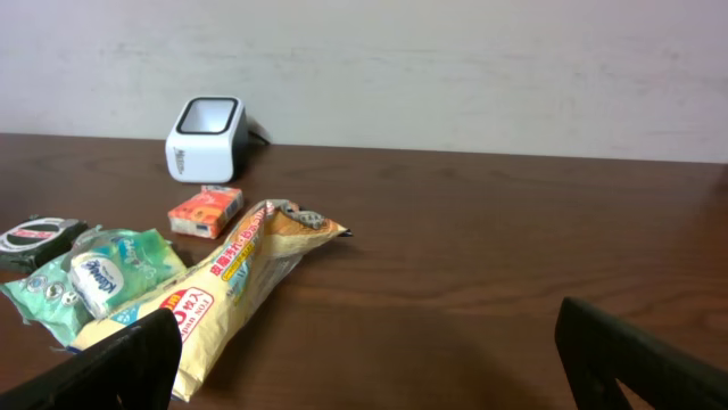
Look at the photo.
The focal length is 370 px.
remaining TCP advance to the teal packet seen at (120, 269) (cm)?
Roughly 16.5 cm ahead of the tips.
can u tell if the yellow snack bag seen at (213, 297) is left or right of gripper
From what I can see, left.
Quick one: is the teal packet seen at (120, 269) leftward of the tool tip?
Yes.
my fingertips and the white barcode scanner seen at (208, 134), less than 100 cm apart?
Yes.
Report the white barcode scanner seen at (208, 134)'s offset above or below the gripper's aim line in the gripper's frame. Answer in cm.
It's 4.6 cm down in the gripper's frame.
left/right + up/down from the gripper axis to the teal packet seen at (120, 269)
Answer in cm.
It's 18.9 cm left and 9.4 cm down in the gripper's frame.
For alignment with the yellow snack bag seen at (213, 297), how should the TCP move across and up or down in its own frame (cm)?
It's 9.4 cm left and 8.0 cm down.
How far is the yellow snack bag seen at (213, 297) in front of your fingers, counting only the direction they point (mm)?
Around 114 mm forward.
